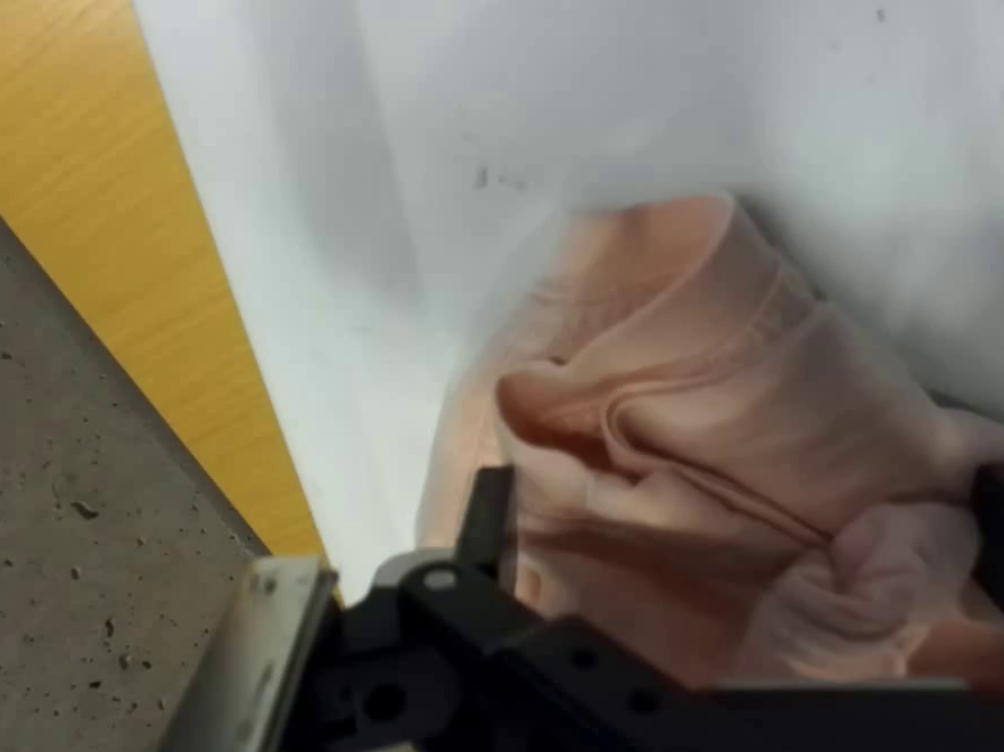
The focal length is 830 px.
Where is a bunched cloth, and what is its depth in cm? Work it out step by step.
Pixel: (781, 421)
Edge pixels: (502, 329), (980, 603)
Size in the image = sqrt((980 - 502)^2 + (603 - 329)^2) = 551 px
True size: about 10.3 cm
Distance = focal length * true size / size in the image = 830 * 10.3 / 551 = 15.5 cm
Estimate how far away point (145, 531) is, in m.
0.38
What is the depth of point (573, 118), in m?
0.15
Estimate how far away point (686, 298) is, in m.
0.14
